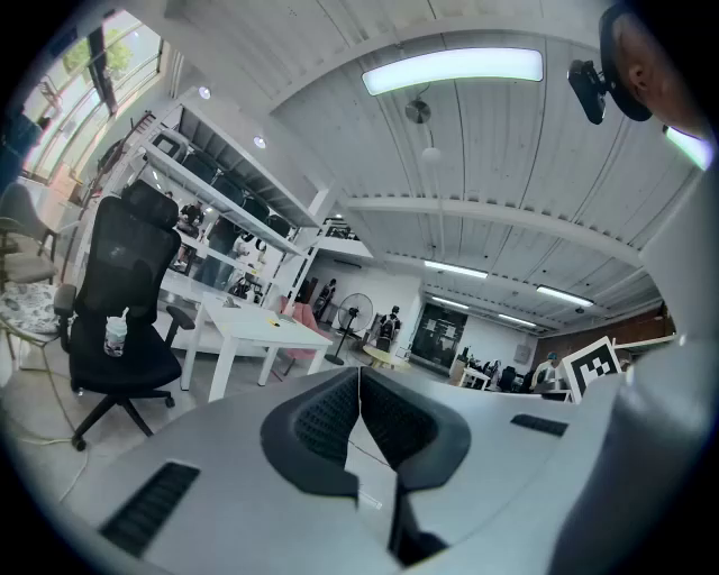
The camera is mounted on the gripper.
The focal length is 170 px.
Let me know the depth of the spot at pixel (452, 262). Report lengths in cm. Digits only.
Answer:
371.7
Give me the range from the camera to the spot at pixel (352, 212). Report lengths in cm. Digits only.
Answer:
323.9
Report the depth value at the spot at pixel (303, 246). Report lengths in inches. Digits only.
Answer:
89.0
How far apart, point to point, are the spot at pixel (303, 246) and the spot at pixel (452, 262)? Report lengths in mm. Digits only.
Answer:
3285
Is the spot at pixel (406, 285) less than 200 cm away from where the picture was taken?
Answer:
no
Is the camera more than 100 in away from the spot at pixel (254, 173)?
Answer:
no
